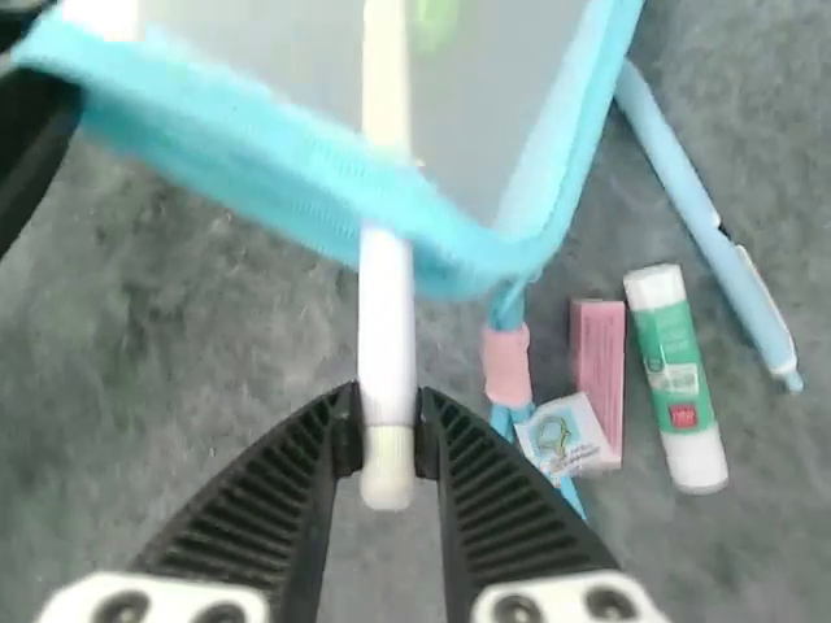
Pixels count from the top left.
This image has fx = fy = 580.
Could the gripper sweep through the whole right half of the photo and hit the small tag located at (564, 441)?
A: yes B: no
A
Could the gripper sweep through the whole left half of the photo and hit the pink eraser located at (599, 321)?
A: no B: yes
A
